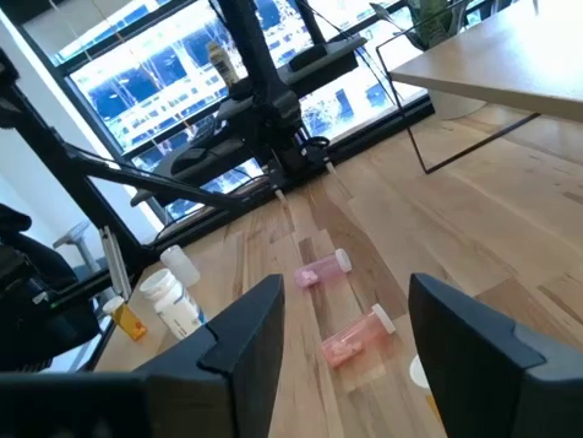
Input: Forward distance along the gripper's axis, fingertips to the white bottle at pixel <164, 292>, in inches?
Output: About 11.4 inches.
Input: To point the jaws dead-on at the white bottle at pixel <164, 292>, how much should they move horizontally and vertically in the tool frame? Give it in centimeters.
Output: Left by 18.0 centimeters, down by 17.3 centimeters.
